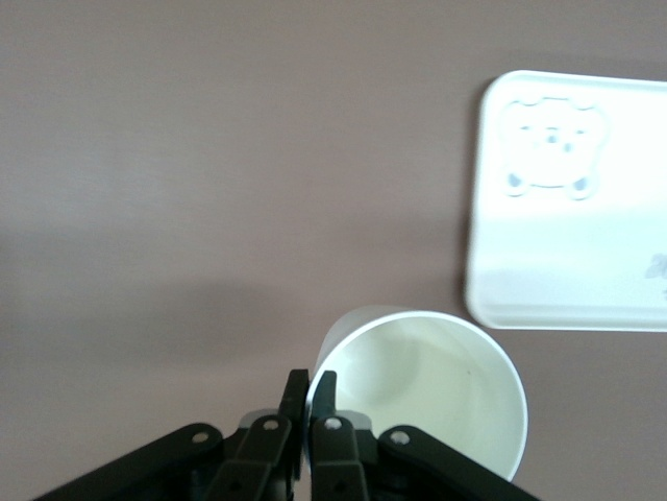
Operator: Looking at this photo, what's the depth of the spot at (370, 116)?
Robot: ~339 millimetres
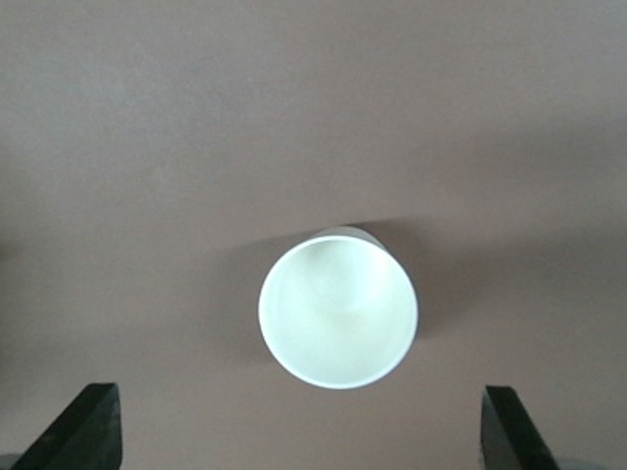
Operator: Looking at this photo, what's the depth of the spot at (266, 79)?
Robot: ~364 millimetres
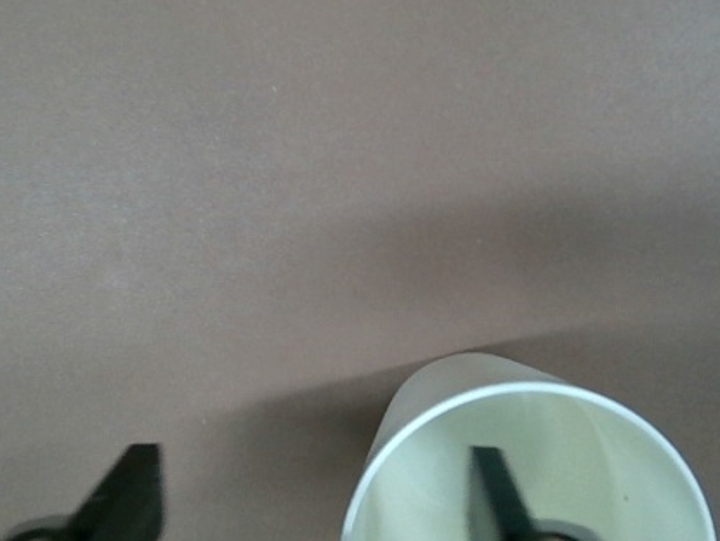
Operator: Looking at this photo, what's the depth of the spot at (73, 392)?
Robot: ~222 millimetres
